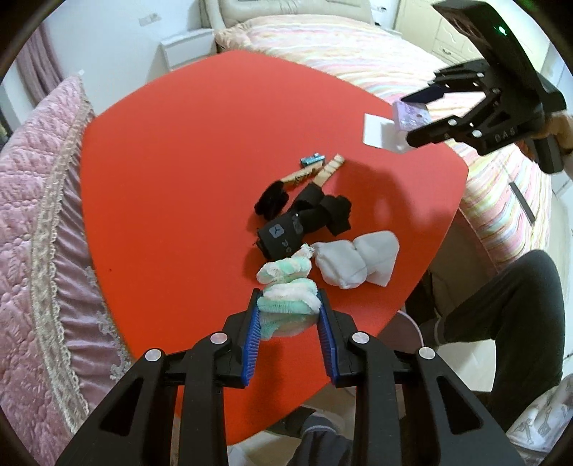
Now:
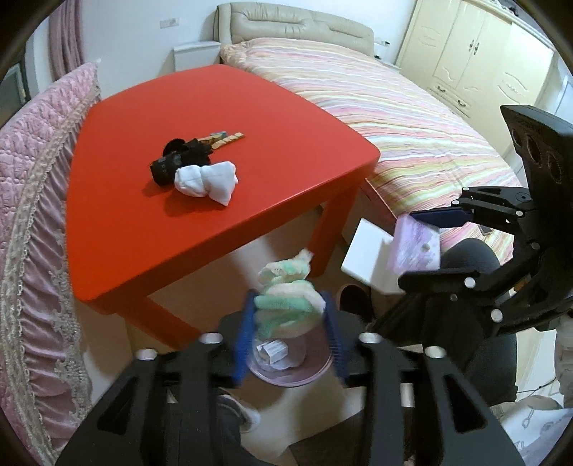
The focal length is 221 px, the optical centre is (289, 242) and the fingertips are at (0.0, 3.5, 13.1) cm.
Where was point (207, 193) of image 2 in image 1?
[365, 278]
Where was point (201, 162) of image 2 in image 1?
[340, 227]
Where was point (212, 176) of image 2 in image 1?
[380, 262]
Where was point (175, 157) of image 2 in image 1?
[294, 221]
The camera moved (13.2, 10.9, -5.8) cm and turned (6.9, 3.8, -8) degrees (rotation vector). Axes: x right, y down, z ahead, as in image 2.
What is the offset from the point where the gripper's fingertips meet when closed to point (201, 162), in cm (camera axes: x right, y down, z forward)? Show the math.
Same point in image 1: (340, 227)
Lens distortion: too large to triangulate
Depth ≈ 23.3 cm
Right of the camera ≈ -10.3 cm
Down from the camera ≈ -9.5 cm
Offset = (right, down, depth) - fingertips = (-10.3, -9.5, 23.3) - (0.0, 3.5, 13.1) = (-10.3, -13.0, 10.2) cm
Between the fingers? no
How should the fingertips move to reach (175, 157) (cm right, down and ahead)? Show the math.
Same point in image 1: (294, 221)
Lens distortion: too large to triangulate
Depth ≈ 22.9 cm
Right of the camera ≈ -13.9 cm
Down from the camera ≈ -10.4 cm
Offset = (right, down, depth) - fingertips = (-13.9, -10.4, 22.9) - (0.0, 3.5, 13.1) = (-13.9, -13.9, 9.8) cm
Between the fingers? no
